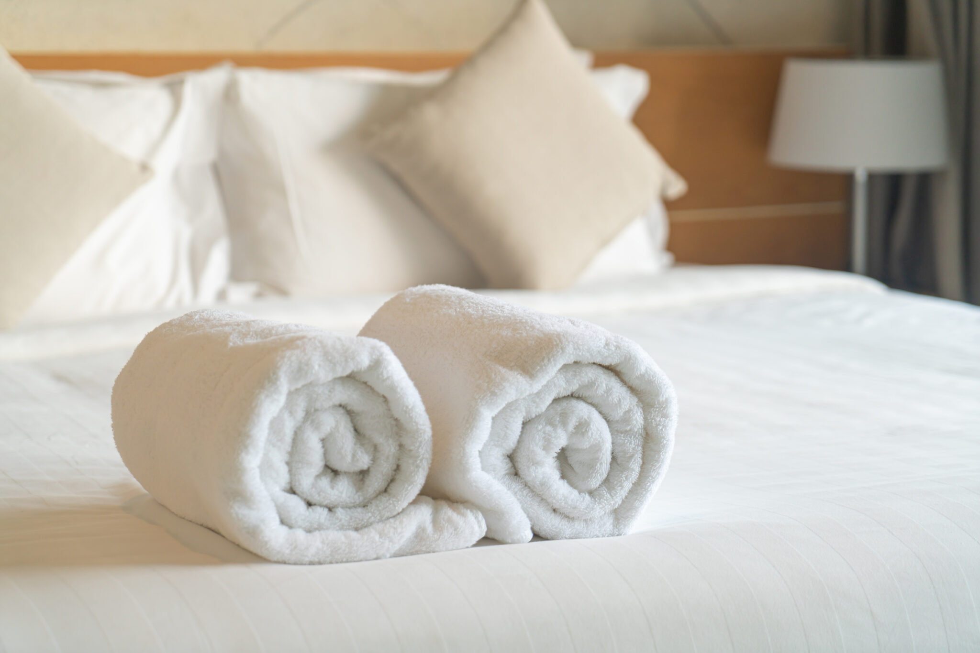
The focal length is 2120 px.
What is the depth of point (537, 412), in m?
2.204
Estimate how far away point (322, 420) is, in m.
2.040
